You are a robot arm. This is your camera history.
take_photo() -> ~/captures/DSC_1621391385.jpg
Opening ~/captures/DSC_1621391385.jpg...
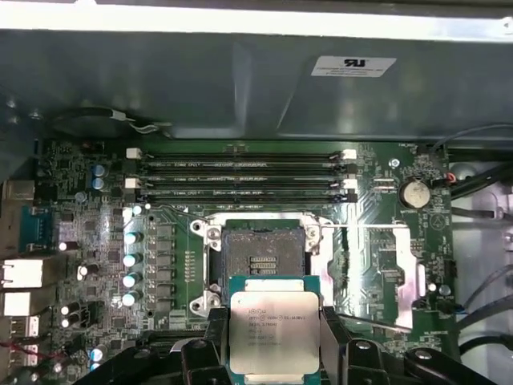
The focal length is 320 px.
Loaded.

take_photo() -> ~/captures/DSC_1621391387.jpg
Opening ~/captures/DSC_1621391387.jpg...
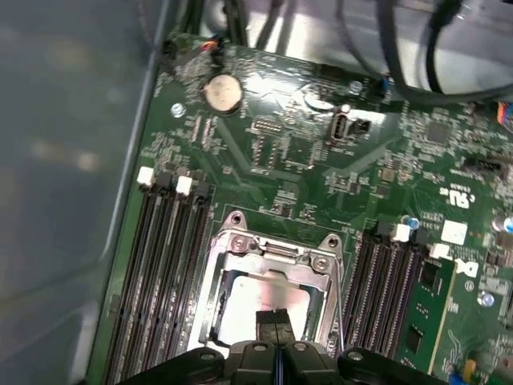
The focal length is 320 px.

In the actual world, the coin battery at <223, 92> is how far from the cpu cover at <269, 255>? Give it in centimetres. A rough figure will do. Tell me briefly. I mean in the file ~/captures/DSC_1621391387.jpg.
Roughly 9 cm.
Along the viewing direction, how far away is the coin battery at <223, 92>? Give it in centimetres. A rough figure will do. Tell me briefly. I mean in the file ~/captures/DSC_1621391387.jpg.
The depth is 17 cm.
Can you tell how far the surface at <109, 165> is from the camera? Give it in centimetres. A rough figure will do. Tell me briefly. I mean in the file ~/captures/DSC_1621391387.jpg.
Looks like 16 cm.
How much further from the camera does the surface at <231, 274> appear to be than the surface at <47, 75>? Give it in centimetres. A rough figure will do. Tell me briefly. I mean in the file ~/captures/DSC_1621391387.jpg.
By about 7 cm.
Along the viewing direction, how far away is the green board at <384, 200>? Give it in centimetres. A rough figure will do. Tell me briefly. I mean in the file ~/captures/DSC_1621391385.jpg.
That's 24 cm.
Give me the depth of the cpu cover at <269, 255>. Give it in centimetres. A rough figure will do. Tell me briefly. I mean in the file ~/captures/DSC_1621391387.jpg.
Roughly 17 cm from the viewpoint.
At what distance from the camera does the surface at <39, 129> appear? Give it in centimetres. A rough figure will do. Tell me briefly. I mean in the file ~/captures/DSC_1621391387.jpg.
Looks like 10 cm.
